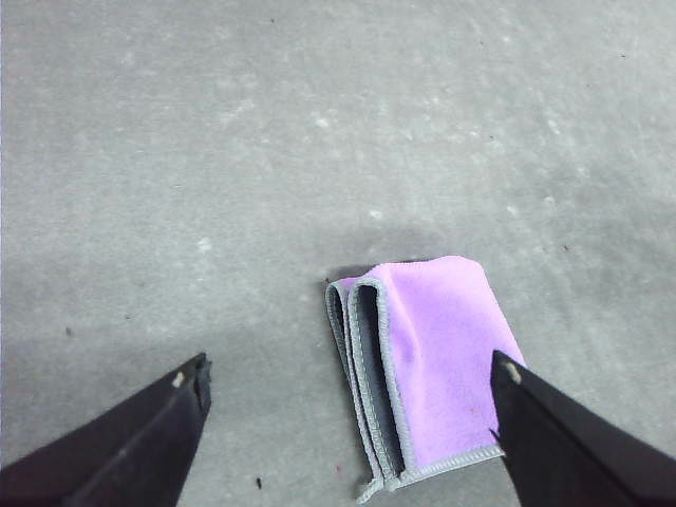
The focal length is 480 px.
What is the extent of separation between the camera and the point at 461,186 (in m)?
0.402

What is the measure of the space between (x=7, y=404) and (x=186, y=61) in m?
0.256

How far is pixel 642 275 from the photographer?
42.8 centimetres

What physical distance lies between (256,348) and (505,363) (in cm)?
18.7

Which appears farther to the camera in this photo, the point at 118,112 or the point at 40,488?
the point at 118,112

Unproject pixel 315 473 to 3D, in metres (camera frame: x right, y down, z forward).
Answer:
(-0.020, 0.119, 0.260)

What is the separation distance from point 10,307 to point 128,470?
0.210 metres

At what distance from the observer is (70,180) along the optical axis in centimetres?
28.8

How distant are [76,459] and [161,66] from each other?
336 mm

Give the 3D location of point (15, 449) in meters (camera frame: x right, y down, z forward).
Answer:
(-0.154, 0.090, 0.220)

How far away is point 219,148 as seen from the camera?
336 mm

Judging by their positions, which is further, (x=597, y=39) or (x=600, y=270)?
(x=597, y=39)

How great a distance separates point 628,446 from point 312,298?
235 mm

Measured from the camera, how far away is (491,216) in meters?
0.397

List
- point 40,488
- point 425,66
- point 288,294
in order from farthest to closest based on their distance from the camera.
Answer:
point 425,66 > point 288,294 > point 40,488

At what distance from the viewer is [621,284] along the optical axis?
0.412 metres

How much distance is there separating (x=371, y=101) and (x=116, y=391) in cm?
29.3

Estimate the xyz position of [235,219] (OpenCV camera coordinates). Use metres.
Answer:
(-0.076, -0.022, 0.314)

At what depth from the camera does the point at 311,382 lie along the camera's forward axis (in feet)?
0.923

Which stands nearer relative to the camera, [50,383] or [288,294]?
[50,383]

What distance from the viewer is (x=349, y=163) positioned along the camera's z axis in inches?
14.58

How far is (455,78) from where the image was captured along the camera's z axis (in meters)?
0.469

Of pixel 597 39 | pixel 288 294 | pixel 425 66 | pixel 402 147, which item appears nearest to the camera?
pixel 288 294
